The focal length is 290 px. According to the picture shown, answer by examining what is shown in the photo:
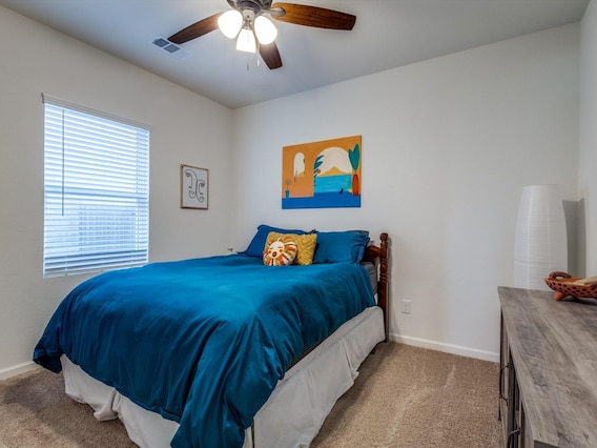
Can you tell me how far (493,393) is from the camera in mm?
1907

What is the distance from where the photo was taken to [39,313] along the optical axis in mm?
2295

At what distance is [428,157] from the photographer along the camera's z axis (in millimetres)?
2653

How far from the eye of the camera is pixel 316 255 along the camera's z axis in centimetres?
277

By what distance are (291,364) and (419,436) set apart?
79 centimetres

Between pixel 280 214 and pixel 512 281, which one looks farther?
pixel 280 214

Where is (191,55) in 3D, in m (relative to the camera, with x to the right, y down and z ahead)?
(-0.96, -1.52, 2.66)

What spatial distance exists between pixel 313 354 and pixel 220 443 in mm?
728

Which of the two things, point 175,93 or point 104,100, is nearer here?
point 104,100

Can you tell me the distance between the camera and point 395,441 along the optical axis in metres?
1.51

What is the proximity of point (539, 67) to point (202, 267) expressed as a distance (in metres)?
3.05

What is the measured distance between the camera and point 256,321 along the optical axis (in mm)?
1300

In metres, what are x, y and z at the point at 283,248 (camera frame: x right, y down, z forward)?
(-0.14, 0.23, 2.70)

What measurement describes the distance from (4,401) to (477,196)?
365cm

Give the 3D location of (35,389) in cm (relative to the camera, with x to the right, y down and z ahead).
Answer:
(-176, 111, 200)

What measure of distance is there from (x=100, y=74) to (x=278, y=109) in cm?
177

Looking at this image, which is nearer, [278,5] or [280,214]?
[278,5]

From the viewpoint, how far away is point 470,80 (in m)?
2.48

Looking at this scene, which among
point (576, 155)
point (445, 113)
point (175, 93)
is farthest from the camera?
point (175, 93)

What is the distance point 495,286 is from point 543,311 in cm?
142

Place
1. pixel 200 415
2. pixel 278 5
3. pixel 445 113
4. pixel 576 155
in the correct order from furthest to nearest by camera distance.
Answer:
1. pixel 445 113
2. pixel 576 155
3. pixel 278 5
4. pixel 200 415

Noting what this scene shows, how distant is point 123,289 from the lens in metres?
1.68

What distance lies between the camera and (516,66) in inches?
91.1
